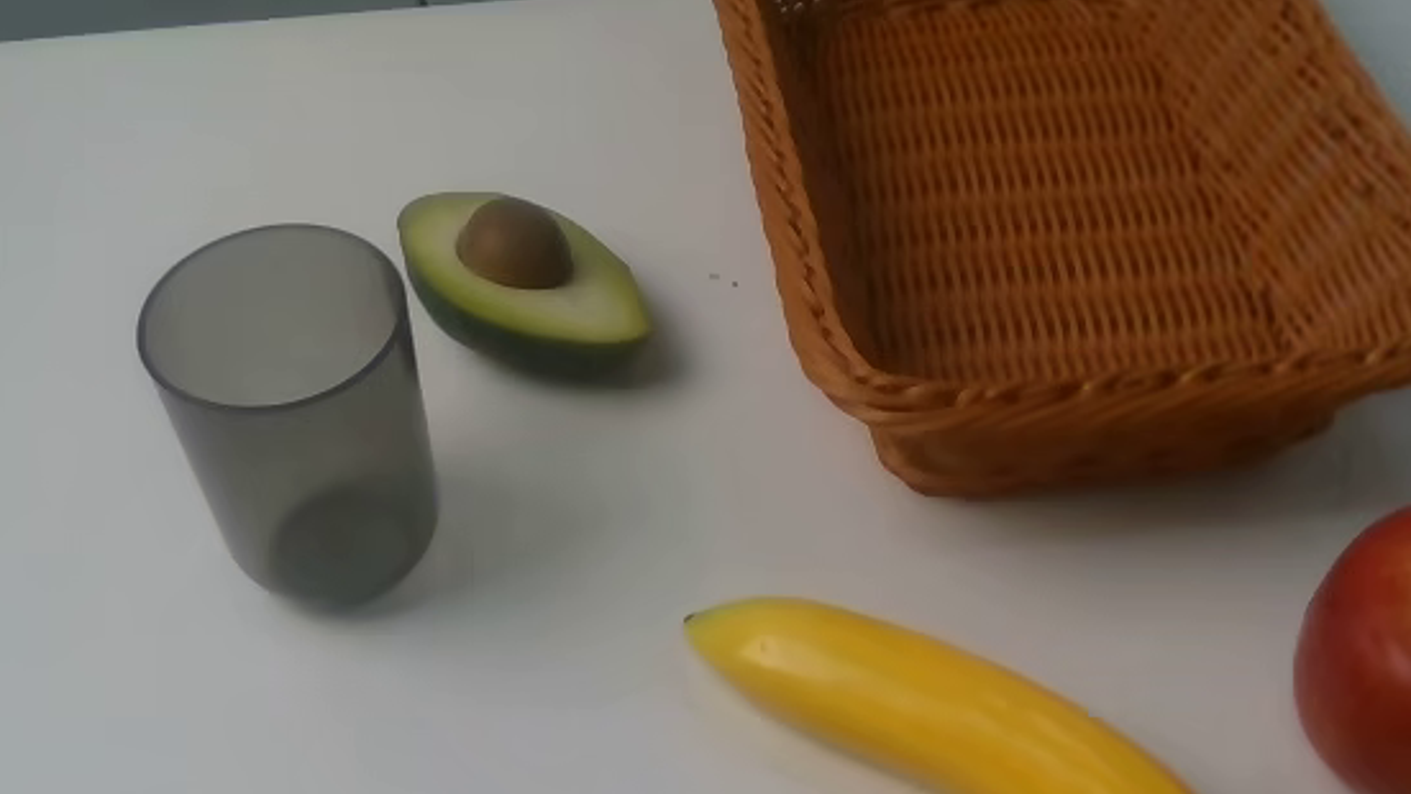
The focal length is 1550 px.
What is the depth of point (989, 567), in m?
0.463
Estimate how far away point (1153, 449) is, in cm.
44.8
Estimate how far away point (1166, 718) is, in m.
0.430
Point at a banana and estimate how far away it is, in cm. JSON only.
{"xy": [959, 728], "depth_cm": 39.4}
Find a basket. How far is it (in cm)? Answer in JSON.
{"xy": [1110, 408], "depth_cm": 41.2}
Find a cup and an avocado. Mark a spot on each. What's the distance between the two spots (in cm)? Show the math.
Cup: at (288, 408), depth ≈ 38.1 cm
Avocado: at (526, 285), depth ≈ 49.5 cm
Difference in the image plane ≈ 7.0 cm
Depth difference = 49.5 - 38.1 = 11.4 cm
Total distance = √(difference in the image plane² + depth difference²) = √(7.0² + 11.4²) = 13.4 cm
